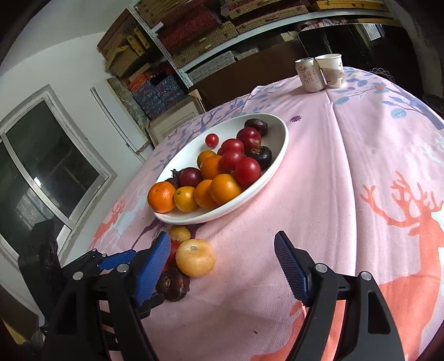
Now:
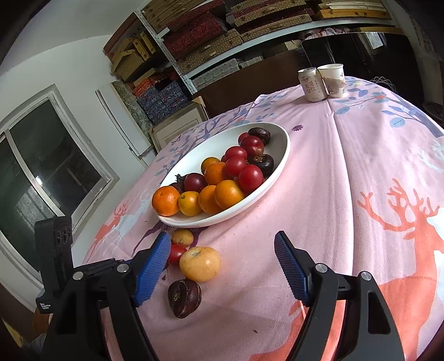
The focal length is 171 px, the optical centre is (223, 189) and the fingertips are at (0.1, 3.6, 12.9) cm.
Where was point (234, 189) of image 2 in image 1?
[230, 184]
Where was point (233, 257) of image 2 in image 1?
[231, 253]
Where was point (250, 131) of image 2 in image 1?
[247, 122]
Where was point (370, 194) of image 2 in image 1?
[372, 188]
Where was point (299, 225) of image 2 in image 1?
[300, 221]
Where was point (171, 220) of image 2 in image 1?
[167, 217]
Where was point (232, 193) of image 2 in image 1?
[229, 188]
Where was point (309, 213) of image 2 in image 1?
[310, 207]
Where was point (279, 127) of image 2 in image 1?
[277, 118]
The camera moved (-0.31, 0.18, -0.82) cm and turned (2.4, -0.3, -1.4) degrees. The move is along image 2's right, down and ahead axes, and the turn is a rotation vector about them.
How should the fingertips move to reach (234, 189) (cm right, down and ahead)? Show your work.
Same point in image 1: (230, 184)
Lens distortion: small
Without the rotation = (230, 184) rotated by (-2.4, 0.3, 1.4) degrees = (231, 191)
Parallax in x = 231 - 234 = -3 px, too small to triangulate
Depth: about 19.1 cm
Right of the camera = (x - centre x) * depth / focal length = (234 - 223) * 19.1 / 171 = 1.2 cm
Down from the camera = (y - centre y) * depth / focal length = (189 - 189) * 19.1 / 171 = 0.0 cm
Offset = (right, down, depth) - fingertips = (1.2, 0.0, 19.1) - (0.1, 3.6, 12.9) = (1.1, -3.6, 6.2) cm
If I closed now, would that point be between the fingertips? no
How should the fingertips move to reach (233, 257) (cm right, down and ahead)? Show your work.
Same point in image 1: (231, 253)
Lens distortion: small
Without the rotation = (231, 253) rotated by (-2.4, 0.3, 1.4) degrees = (230, 262)
Parallax in y = 262 - 257 = 5 px, too small to triangulate
Depth: about 17.7 cm
Right of the camera: about 1.1 cm
Down from the camera: about 7.4 cm
Offset = (right, down, depth) - fingertips = (1.1, 7.4, 17.7) - (0.1, 3.6, 12.9) = (1.0, 3.8, 4.8) cm
If I closed now, would that point be between the fingertips? no
